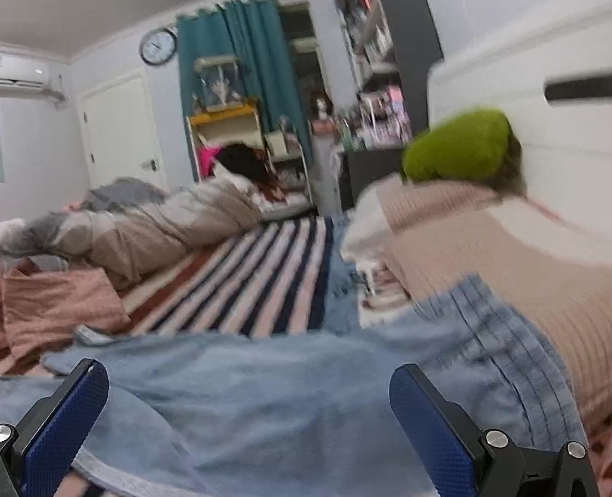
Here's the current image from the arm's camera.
What's the z-distance of pixel (x=101, y=175) from the camera, in m?
Answer: About 3.18 m.
how far away is pixel (x=215, y=25) from pixel (x=447, y=432)
[m]
Answer: Just about 3.49 m.
I want to know how far pixel (x=447, y=432) is from the camera. [m]
Answer: 0.08 m from the camera.
Depth check: which is nearer the camera, pixel (x=215, y=25) or pixel (x=384, y=272)?
Answer: Closer: pixel (x=384, y=272)
I wonder if pixel (x=469, y=267) is further away from the camera than pixel (x=328, y=86). True or false?
Answer: false
Camera distance of pixel (x=242, y=10), in m?
Answer: Maybe 2.60 m.
